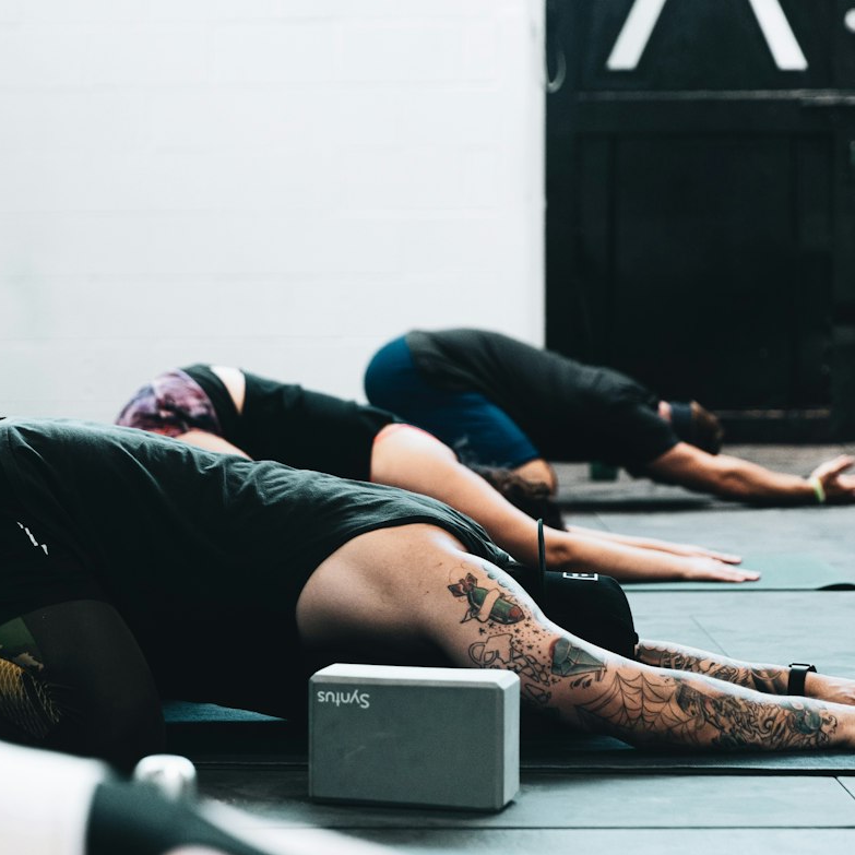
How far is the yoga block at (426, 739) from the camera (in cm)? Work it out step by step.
Edge pixels: (307, 739), (519, 739)
Physical size: about 29.7 cm
Size in the image = 519 - 307 = 212 px
Focal length: about 1700 px
Distance = focal length * physical size / size in the image = 1700 * 29.7 / 212 = 238.2 cm
